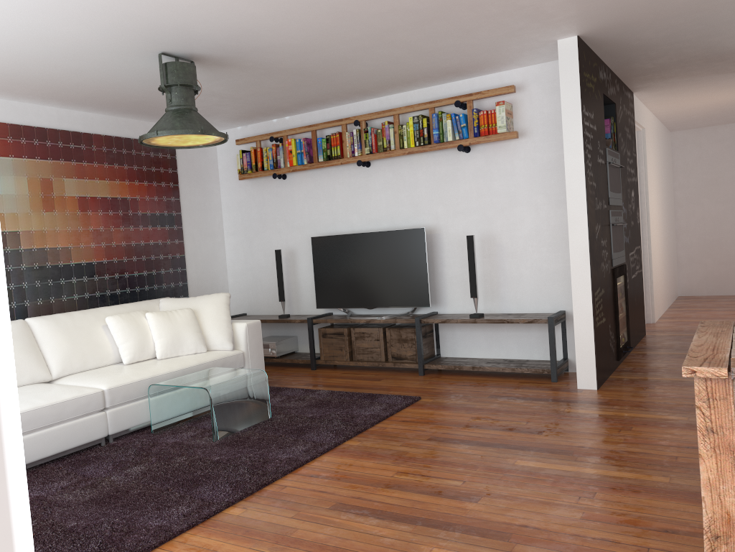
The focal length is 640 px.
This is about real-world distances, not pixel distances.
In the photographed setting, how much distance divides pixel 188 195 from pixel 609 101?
4.16 metres

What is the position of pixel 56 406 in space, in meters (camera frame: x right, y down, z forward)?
(-1.84, 0.77, 3.76)

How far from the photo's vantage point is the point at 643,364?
17.4 ft

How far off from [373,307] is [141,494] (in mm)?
3088

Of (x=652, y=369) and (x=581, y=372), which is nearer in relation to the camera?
(x=581, y=372)

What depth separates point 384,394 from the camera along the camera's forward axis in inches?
191

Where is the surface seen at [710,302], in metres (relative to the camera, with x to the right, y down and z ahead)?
(4.76, 0.36, 8.83)

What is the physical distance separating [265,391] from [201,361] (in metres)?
0.69

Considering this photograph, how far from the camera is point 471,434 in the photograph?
12.4 feet

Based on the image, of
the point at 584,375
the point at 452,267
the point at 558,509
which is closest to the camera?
the point at 558,509

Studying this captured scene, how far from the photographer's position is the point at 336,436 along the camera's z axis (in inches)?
152

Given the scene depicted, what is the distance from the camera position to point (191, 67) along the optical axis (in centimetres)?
419

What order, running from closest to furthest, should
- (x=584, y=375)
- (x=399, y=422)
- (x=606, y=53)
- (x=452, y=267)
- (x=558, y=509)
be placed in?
(x=558, y=509)
(x=399, y=422)
(x=584, y=375)
(x=606, y=53)
(x=452, y=267)

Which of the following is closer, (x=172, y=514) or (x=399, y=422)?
(x=172, y=514)

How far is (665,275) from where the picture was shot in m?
8.45

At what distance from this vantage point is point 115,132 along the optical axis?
231 inches

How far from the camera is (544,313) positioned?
17.2 feet

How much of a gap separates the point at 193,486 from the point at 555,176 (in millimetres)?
3598

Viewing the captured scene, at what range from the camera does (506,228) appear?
5.38 meters

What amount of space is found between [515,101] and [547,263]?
53.4 inches

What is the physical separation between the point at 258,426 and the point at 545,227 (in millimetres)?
2774

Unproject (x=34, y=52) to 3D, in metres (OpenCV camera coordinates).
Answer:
(-2.07, -1.39, 3.95)

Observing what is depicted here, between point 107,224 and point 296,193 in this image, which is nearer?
point 107,224
